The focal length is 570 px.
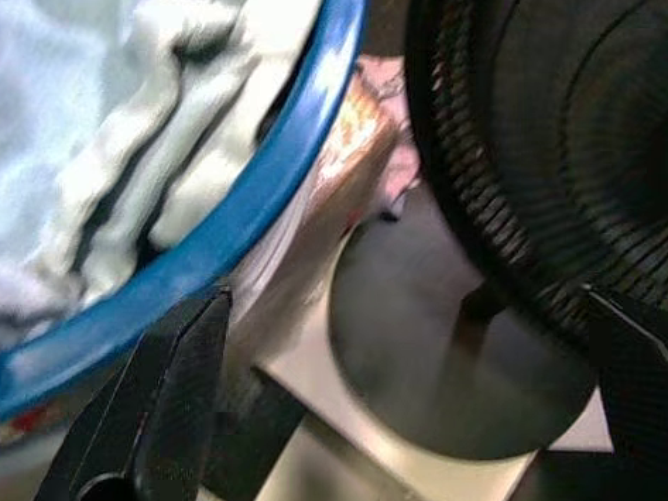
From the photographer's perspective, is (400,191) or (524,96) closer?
(524,96)

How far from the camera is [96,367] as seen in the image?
12.1cm

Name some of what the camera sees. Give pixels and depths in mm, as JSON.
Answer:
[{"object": "black fan", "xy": [595, 147], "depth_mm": 268}]

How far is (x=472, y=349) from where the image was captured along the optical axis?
2.146 feet

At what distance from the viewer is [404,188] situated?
69.8 cm

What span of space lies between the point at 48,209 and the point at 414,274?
55.1cm

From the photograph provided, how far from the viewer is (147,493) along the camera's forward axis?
2.82 inches

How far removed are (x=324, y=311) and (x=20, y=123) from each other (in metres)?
0.506

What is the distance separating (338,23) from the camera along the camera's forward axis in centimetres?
15.2

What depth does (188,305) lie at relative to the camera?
0.113 metres

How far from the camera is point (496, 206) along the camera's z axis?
12.84 inches

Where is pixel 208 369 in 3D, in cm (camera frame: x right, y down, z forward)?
(-2.3, 2.2, 10.7)

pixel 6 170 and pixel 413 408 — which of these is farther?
pixel 413 408

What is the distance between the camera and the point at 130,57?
6.11 inches

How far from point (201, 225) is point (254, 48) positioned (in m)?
0.048

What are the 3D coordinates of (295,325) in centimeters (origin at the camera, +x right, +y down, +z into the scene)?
(-4.2, 8.3, 64.4)

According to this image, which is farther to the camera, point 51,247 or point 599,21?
point 599,21

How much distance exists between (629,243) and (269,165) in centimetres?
22.1
